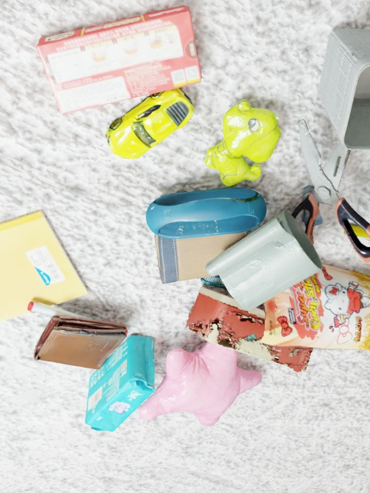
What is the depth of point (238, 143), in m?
0.698
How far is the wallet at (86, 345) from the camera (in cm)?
85.6
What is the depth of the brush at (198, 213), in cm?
73.4
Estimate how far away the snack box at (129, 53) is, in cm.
63.4
